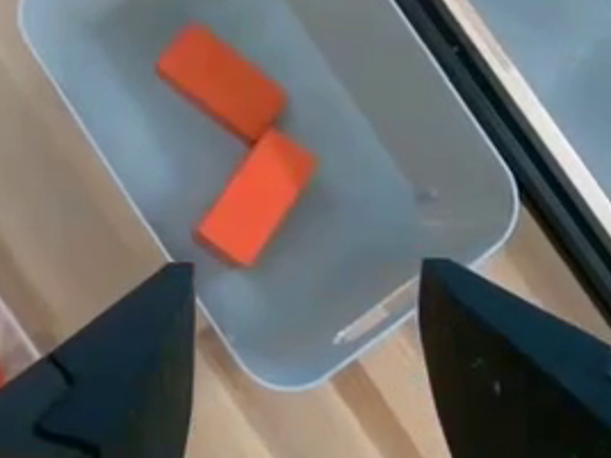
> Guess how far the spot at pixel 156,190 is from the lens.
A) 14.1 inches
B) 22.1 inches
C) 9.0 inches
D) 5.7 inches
A
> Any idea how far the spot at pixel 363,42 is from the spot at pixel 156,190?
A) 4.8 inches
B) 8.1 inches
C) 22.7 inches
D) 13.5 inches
A
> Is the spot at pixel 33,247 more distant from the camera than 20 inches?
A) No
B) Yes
A
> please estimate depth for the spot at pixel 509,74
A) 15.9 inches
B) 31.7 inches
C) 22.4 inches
A
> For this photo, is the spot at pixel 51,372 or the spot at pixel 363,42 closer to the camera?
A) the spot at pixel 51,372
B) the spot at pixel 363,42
A
